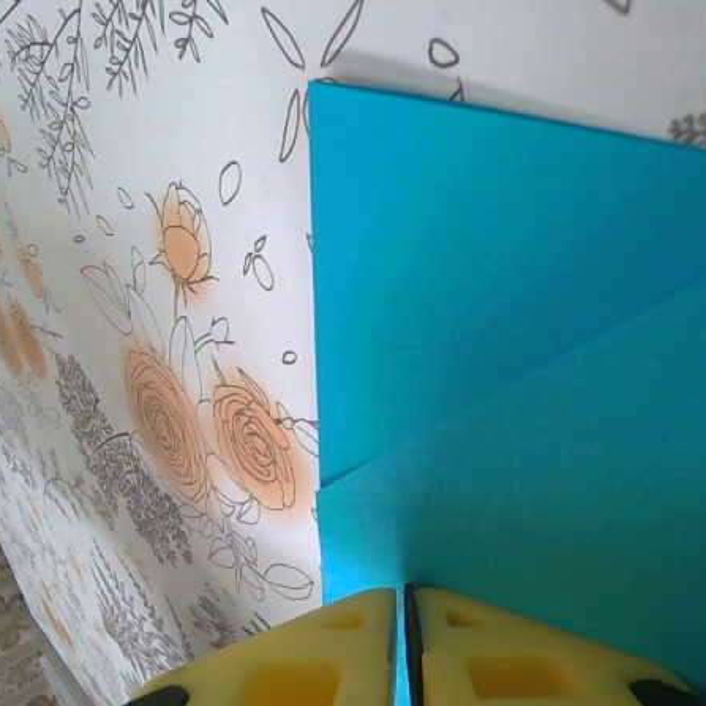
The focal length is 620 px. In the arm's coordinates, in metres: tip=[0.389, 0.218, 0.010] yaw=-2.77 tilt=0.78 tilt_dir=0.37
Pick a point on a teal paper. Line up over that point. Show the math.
Teal paper: pixel (678, 493)
Going straight down, the gripper lands at: (418, 606)
Offset right in the image ≈ 0.034 m
Offset up in the image ≈ 0.038 m
Image right, in the arm's axes = (cos(yaw), sin(yaw)) = (cos(-2.77), sin(-2.77)) = (-0.932, -0.363)
Image up, in the arm's axes = (-sin(yaw), cos(yaw)) = (0.363, -0.932)
Move = offset right * image right + offset up * image up = 0.034 * (-0.932, -0.363) + 0.038 * (0.363, -0.932) = (-0.018, -0.048) m
New position = tip + move = (0.389, 0.218) + (-0.018, -0.048) = (0.371, 0.170) m
Distance to move = sqrt((-0.018)^2 + (-0.048)^2) = 0.051 m
Lined up already (within 0.02 m)? 0.051 >= 0.02, so no
